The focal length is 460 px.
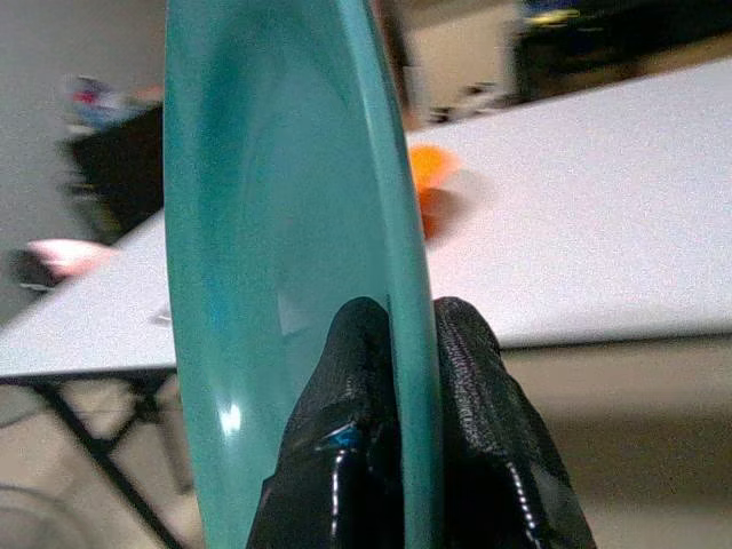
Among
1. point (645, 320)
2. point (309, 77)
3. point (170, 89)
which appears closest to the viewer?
point (309, 77)

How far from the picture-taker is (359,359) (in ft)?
0.23

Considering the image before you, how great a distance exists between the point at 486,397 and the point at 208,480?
0.529ft

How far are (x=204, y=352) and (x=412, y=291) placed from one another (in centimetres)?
16.0

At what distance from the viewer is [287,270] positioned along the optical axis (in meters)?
0.15

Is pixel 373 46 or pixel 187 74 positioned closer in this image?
pixel 373 46

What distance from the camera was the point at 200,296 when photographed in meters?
0.19

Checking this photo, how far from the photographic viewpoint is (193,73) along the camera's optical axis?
0.483ft

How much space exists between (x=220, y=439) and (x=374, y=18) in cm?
17.6

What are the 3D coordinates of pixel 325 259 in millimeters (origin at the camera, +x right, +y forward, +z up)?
(-11, 124, 3)

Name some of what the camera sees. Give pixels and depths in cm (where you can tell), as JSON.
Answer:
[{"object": "plate", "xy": [276, 230], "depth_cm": 15.2}, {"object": "table", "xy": [596, 206]}, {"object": "bowl", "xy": [275, 206], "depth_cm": 14.9}]

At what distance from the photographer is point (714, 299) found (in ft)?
0.97

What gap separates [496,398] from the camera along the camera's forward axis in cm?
6.5

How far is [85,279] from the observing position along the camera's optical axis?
0.80 meters

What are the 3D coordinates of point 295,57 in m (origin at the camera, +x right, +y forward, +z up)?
(-0.017, 0.110, 0.051)

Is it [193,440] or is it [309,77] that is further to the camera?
[193,440]

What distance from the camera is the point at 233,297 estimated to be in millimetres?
187

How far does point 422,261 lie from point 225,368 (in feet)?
0.51
